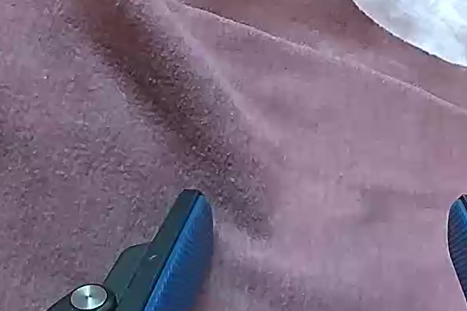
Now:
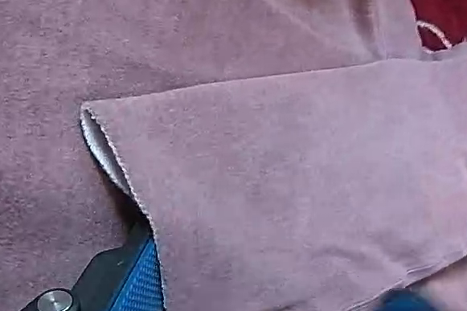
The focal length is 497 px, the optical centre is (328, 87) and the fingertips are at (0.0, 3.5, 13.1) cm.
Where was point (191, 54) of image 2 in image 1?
[440, 176]
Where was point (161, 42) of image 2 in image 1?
[415, 171]
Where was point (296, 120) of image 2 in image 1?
out of view
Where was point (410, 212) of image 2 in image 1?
out of view
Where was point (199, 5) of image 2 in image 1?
[438, 137]
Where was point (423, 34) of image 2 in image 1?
out of view
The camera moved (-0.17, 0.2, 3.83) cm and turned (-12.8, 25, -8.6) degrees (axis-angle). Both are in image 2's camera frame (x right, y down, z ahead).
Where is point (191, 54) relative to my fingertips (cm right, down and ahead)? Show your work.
Match in image 1: (440, 176)
Lens distortion: too large to triangulate
Estimated depth ≈ 14.6 cm
Right of the camera = (x - centre x) * depth / focal length = (191 - 328) * 14.6 / 497 = -4.0 cm
Down from the camera = (y - centre y) * depth / focal length = (54 - 87) * 14.6 / 497 = -1.0 cm
Offset = (right, down, depth) - fingertips = (-4.0, -1.0, 14.6) - (0.0, 3.5, 13.1) = (-4.0, -4.5, 1.5) cm
Between the fingers? no
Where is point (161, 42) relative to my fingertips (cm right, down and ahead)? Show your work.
Match in image 1: (415, 171)
Lens distortion: too large to triangulate
Estimated depth ≈ 13.6 cm
Right of the camera ≈ -4.8 cm
Down from the camera ≈ -1.3 cm
Offset = (right, down, depth) - fingertips = (-4.8, -1.3, 13.6) - (0.0, 3.5, 13.1) = (-4.8, -4.8, 0.5) cm
Between the fingers? no
